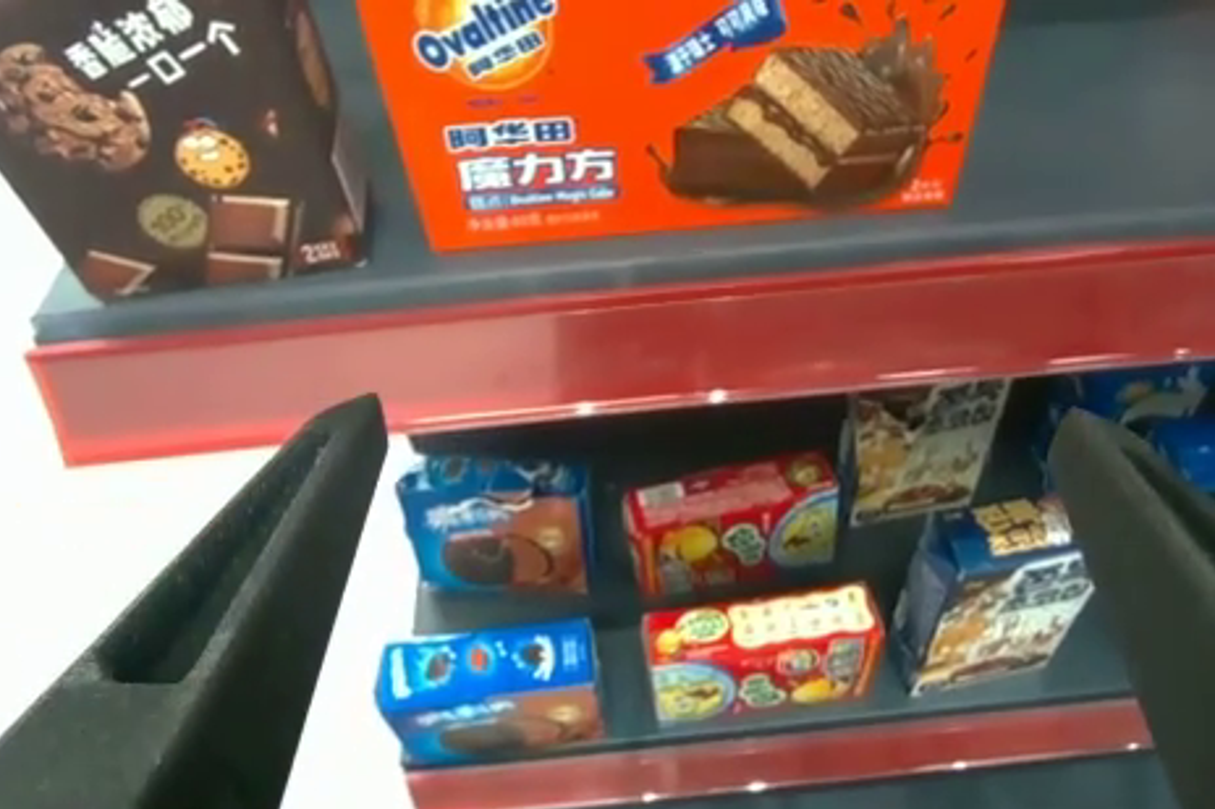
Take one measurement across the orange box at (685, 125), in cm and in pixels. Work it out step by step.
Actual span: about 17.0 cm
Edge pixels: (396, 125), (972, 125)
Span in the image = 972 - 396 = 576 px
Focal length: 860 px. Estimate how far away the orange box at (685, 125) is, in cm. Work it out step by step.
Depth = focal length * actual span / span in the image = 860 * 17.0 / 576 = 25.4 cm
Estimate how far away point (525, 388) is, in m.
0.28
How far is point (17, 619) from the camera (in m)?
1.29
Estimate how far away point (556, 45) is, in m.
0.23
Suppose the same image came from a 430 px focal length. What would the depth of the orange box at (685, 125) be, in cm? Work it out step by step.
Depth = focal length * actual span / span in the image = 430 * 17.0 / 576 = 12.7 cm
